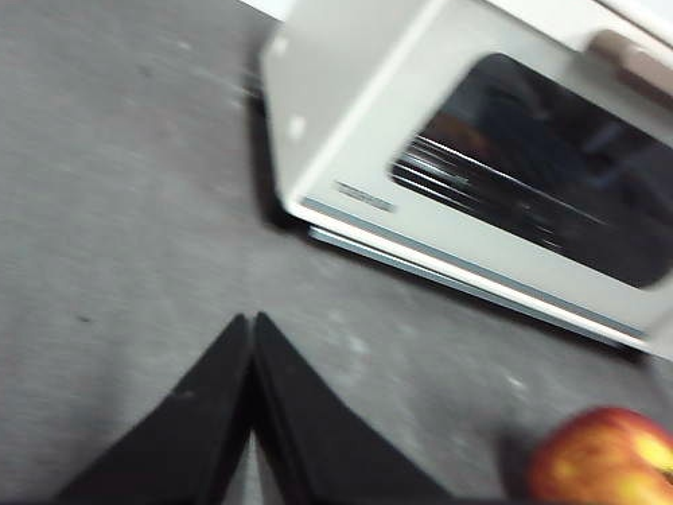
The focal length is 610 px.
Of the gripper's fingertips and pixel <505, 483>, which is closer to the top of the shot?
the gripper's fingertips
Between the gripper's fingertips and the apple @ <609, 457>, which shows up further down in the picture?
the apple @ <609, 457>
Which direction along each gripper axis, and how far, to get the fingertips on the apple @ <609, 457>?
right by 161 mm, then down by 143 mm, then forward by 112 mm
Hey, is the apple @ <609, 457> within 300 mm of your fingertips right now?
yes
